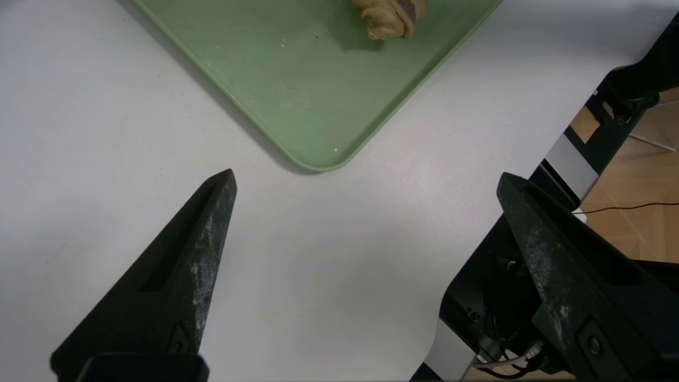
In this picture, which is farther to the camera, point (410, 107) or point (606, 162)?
point (606, 162)

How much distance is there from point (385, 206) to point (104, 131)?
8.34 inches

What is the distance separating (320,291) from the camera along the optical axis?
27.2 centimetres

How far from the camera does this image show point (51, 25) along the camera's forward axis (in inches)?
9.17

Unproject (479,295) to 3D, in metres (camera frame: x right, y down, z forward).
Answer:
(0.176, 0.131, 0.438)

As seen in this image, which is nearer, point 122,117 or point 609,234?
point 122,117

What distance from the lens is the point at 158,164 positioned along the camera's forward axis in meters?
0.246

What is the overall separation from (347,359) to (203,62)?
9.86 inches

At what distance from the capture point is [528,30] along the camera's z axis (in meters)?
0.349

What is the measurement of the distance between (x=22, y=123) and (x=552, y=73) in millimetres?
446

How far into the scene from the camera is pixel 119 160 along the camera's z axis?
23.9 centimetres

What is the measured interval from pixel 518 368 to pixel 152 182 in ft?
1.562

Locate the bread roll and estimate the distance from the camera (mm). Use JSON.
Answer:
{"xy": [388, 16], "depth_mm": 265}

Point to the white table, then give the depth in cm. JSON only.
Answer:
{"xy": [319, 259], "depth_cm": 27.4}

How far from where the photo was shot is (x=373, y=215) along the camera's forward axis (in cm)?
28.9

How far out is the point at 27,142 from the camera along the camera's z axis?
22.5 cm

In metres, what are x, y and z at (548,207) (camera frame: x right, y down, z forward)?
(0.059, 0.005, 0.098)

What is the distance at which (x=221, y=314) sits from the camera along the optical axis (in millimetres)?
251
